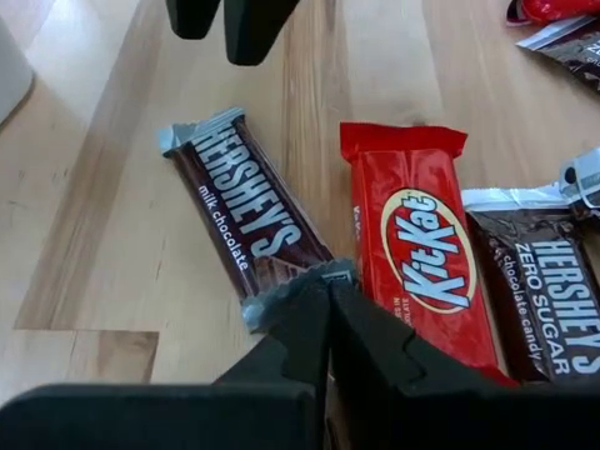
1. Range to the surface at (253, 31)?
4.4 inches
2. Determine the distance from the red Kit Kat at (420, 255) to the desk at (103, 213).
3.8 inches
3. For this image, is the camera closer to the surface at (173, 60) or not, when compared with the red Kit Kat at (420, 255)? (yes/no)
No
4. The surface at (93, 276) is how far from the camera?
4.5 inches
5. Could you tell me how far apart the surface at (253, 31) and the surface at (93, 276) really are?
3.3 inches
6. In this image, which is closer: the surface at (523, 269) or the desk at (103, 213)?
The surface at (523, 269)
